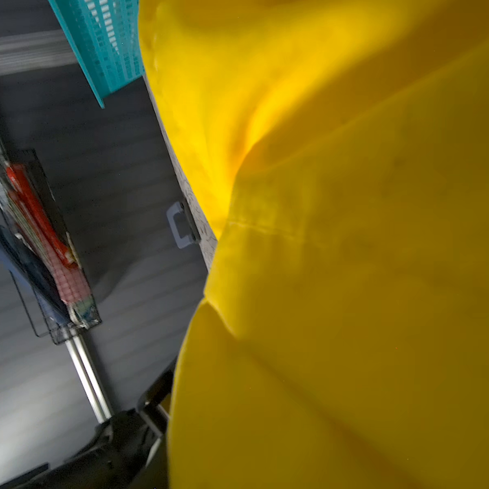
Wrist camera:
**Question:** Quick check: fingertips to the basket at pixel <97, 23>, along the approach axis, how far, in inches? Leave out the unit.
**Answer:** 12.0

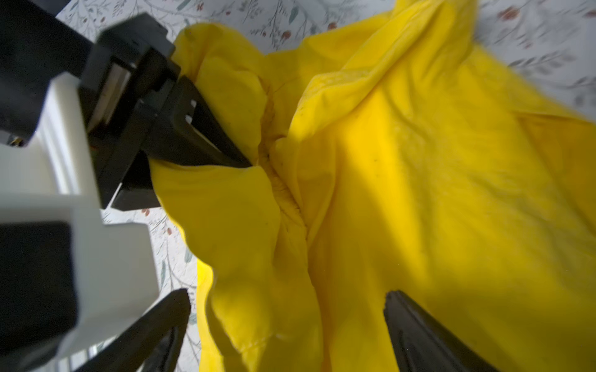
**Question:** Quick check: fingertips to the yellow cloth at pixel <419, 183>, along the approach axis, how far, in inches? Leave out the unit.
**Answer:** 2.5

